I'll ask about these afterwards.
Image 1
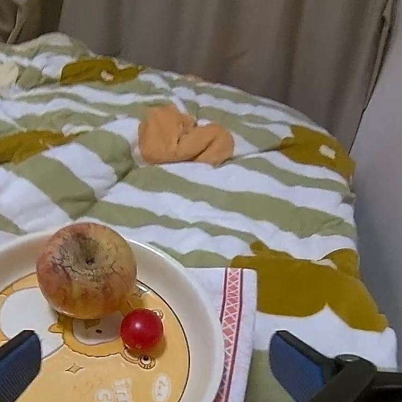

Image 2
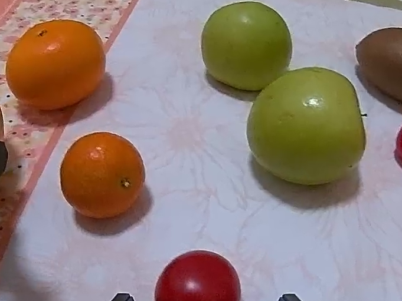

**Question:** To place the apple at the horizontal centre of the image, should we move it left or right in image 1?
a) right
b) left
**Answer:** a) right

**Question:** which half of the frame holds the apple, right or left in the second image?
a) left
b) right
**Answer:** b) right

